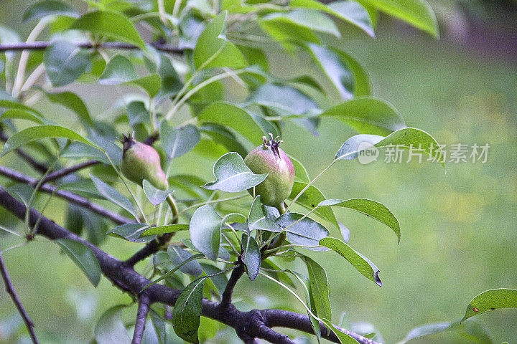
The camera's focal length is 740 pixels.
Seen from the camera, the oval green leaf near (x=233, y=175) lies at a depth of 31.1 cm.
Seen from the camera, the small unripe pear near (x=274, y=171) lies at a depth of 31.6 cm.
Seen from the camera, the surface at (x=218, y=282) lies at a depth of 35.4 cm.
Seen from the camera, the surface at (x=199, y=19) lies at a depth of 45.7 cm.
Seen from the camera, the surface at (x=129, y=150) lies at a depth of 35.3 cm.
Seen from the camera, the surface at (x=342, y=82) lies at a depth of 43.9 cm.
